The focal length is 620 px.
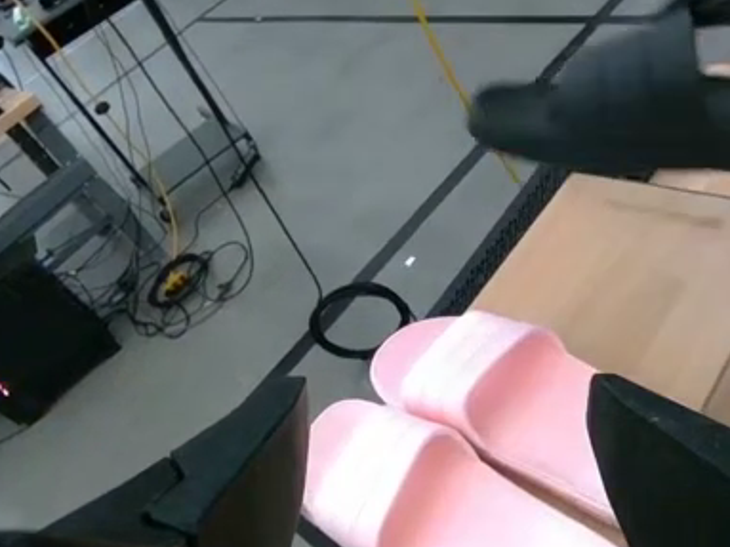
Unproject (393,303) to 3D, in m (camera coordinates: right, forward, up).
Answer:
(0.086, 1.819, -0.091)

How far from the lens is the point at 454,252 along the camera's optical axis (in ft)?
6.739

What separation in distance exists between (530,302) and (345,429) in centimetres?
18.6

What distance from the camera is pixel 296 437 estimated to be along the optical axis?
3.69 inches

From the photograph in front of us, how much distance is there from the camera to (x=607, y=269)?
49.5cm

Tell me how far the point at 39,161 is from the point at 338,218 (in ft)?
3.939

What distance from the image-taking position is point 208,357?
219.9 cm

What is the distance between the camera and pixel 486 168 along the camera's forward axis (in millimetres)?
2275

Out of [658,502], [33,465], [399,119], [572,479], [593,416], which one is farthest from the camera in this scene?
[399,119]

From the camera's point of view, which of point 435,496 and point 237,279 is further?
point 237,279

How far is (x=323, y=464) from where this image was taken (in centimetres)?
42.0

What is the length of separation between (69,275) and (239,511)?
2.751 m

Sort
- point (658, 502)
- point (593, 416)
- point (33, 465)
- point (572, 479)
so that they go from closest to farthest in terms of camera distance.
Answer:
1. point (658, 502)
2. point (593, 416)
3. point (572, 479)
4. point (33, 465)

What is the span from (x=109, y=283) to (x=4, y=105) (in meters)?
0.775

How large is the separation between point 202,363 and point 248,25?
3.003 metres

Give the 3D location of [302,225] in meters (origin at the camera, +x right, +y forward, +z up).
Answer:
(-0.250, 2.503, 0.190)

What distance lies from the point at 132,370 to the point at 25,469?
48.3cm

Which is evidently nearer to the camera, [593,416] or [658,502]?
[658,502]

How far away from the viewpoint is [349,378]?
6.088 feet

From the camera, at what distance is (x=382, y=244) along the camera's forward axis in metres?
2.223

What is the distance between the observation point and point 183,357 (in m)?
2.251

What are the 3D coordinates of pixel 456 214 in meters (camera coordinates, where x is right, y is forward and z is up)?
(0.324, 2.175, 0.207)

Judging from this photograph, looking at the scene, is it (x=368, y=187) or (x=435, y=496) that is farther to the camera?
(x=368, y=187)
